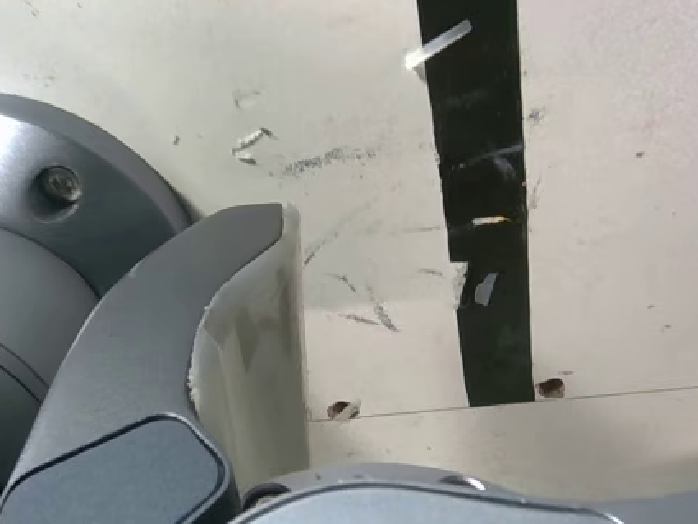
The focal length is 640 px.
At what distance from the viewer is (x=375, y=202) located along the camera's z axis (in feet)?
0.54

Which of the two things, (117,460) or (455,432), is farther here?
(455,432)

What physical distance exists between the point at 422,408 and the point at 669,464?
0.286ft

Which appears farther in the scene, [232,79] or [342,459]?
[342,459]

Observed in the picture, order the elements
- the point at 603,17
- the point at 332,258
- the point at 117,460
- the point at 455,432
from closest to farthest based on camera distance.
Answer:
the point at 117,460, the point at 603,17, the point at 332,258, the point at 455,432

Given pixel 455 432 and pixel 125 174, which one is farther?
pixel 455 432

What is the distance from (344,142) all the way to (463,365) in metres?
0.08

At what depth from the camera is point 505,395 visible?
8.07 inches

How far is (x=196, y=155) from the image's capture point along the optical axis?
0.518 feet

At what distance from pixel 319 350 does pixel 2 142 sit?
0.10 m

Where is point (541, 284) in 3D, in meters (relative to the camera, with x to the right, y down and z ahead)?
(0.052, 0.006, 0.180)

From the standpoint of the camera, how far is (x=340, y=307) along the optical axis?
18.5cm

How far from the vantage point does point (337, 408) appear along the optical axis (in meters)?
0.21

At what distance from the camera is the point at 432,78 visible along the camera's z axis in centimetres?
14.7

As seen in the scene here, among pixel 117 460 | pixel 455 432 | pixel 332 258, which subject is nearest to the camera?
pixel 117 460

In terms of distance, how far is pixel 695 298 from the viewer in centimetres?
18.2

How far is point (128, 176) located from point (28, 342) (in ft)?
0.15

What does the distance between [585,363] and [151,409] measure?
6.11 inches

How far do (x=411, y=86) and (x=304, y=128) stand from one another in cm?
2.7

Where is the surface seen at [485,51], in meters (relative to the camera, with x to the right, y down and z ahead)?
(0.029, -0.046, 0.143)

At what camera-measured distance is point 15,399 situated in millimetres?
128

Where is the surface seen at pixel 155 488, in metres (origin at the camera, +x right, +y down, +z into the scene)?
(-0.020, 0.024, 0.065)

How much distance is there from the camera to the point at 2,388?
12.5 cm
